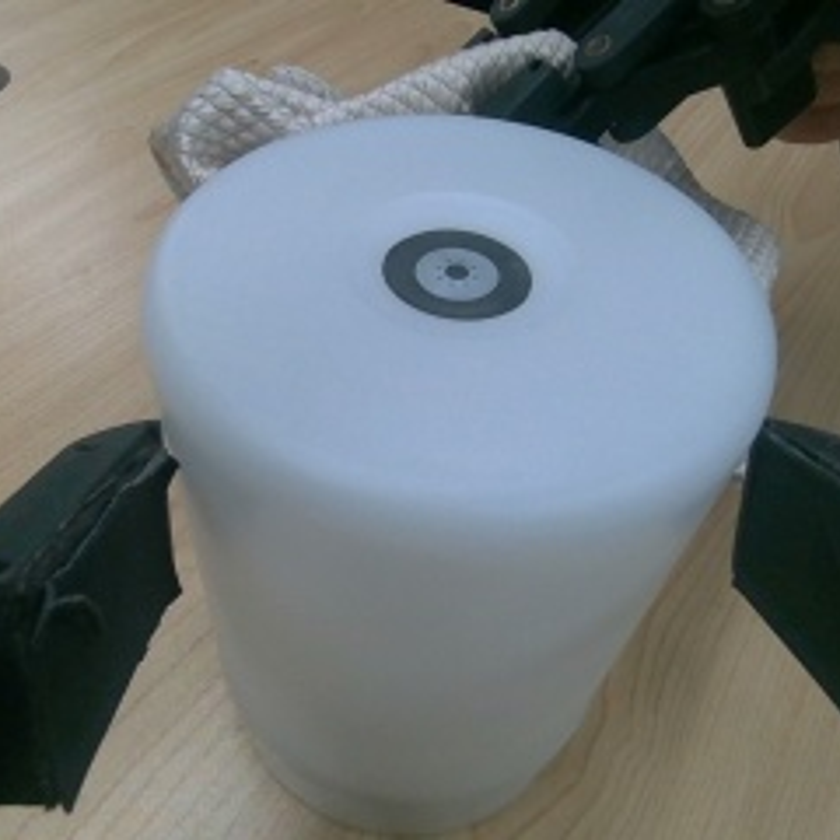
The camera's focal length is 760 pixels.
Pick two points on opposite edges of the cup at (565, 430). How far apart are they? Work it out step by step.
Actual size ≈ 6.4 cm
Opposite edges: (198, 526), (774, 376)
Size in pixels = √((774 − 198)² + (526 − 376)²) = 595 px
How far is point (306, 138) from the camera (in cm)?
9.8
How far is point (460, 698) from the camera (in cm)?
10.5
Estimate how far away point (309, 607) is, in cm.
8.3
